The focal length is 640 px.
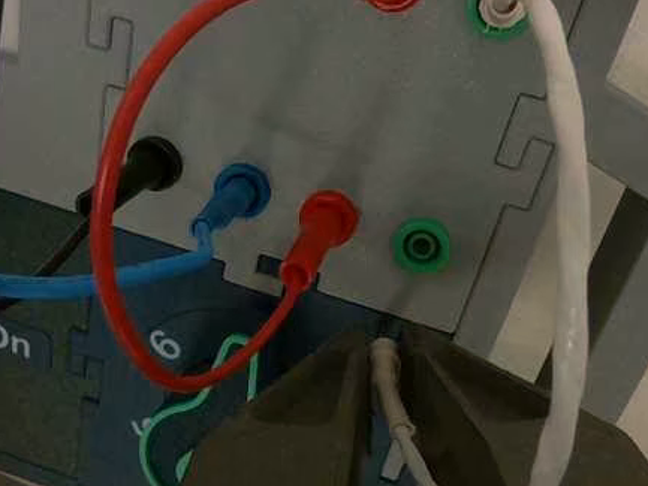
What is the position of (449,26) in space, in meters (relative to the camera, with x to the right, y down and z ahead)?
(0.026, -0.045, 0.131)

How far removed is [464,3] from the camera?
0.424ft

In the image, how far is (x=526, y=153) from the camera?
0.14 metres

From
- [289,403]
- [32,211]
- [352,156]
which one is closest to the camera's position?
[289,403]

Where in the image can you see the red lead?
(109, 171)

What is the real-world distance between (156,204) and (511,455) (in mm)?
115

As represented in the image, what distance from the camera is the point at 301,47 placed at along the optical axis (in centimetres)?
14.0

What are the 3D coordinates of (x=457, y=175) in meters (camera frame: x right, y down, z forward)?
(0.030, -0.015, 0.144)

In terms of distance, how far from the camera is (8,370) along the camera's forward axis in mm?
202

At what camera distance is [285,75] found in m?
0.14

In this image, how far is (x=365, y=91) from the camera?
0.14 metres

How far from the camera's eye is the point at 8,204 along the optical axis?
0.576 feet

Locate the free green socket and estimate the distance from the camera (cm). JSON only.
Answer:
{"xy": [419, 247], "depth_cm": 15.3}

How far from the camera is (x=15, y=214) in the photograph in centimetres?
17.7

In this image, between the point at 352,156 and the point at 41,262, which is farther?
the point at 41,262

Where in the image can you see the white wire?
(567, 222)

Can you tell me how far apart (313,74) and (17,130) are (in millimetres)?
81

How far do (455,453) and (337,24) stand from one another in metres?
0.09

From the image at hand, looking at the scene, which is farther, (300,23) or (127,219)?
(127,219)
